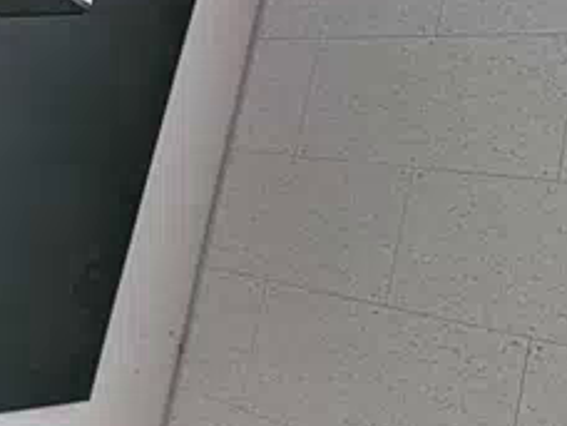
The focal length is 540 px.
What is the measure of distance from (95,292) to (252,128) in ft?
1.749

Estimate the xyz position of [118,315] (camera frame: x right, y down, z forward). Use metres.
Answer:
(-0.339, 0.214, 1.172)

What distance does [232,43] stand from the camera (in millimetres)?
1351

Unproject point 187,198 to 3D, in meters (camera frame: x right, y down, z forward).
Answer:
(-0.217, -0.034, 1.296)

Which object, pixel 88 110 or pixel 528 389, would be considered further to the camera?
pixel 88 110

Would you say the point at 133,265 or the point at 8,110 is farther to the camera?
the point at 133,265

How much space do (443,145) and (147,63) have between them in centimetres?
60.9

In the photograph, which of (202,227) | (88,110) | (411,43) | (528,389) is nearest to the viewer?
(528,389)

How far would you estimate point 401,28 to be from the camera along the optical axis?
46.74 inches

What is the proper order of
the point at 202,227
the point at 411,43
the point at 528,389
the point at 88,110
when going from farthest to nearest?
the point at 202,227 > the point at 411,43 > the point at 88,110 > the point at 528,389

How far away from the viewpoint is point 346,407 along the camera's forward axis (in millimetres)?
1084

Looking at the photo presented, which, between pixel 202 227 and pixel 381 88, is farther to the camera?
pixel 202 227

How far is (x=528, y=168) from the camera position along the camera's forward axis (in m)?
0.979

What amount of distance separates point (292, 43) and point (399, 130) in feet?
1.266

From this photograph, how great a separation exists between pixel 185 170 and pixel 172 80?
0.683 feet

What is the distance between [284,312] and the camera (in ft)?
3.959

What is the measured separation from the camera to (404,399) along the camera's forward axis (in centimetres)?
102.3

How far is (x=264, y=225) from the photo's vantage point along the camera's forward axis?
128.3cm

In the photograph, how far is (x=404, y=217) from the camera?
1097 mm

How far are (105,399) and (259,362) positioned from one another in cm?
32.6

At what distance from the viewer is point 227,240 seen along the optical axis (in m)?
1.332

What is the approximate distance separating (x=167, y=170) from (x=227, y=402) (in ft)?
1.767

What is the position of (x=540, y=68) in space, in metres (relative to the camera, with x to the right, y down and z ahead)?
(0.504, -0.285, 1.001)
